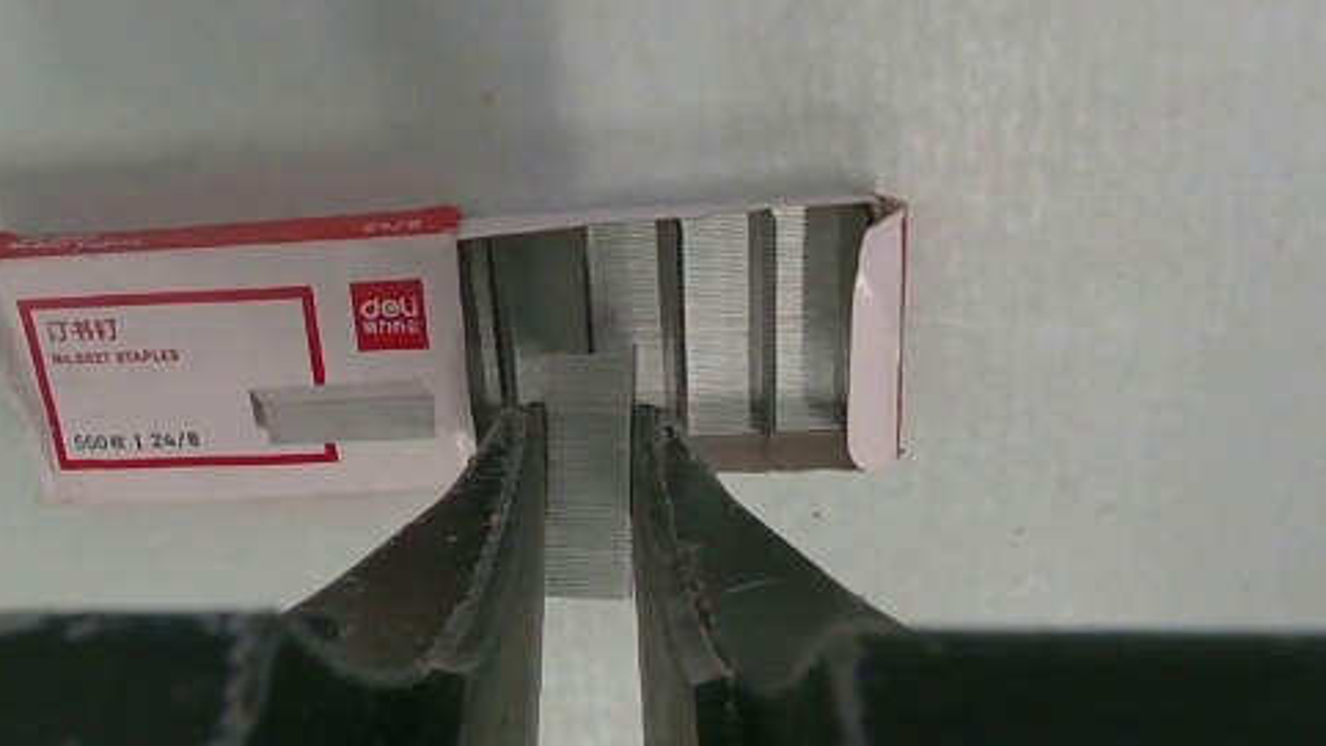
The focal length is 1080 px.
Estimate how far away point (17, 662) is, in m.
0.034
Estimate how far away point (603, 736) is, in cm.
18.3
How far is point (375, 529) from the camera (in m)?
0.170
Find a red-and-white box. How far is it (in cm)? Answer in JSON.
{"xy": [237, 359], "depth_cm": 14.8}
